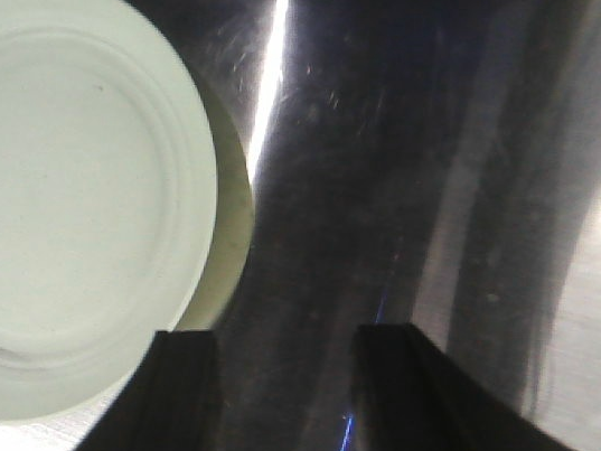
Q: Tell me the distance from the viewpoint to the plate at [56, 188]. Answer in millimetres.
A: 282 mm
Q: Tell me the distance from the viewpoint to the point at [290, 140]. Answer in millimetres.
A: 274 mm
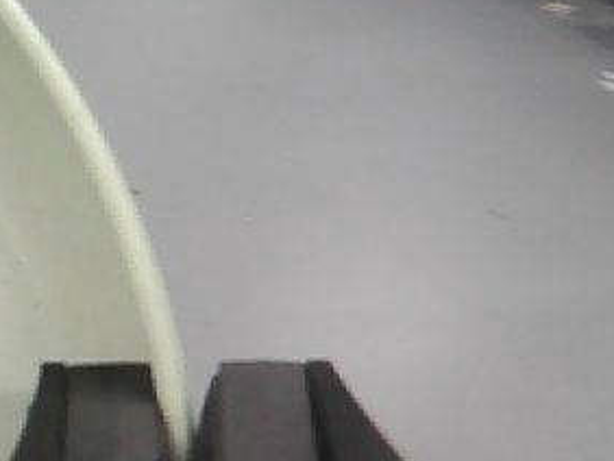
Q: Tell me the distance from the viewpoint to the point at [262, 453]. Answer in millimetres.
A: 100 mm
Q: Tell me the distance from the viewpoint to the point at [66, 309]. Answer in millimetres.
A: 139 mm
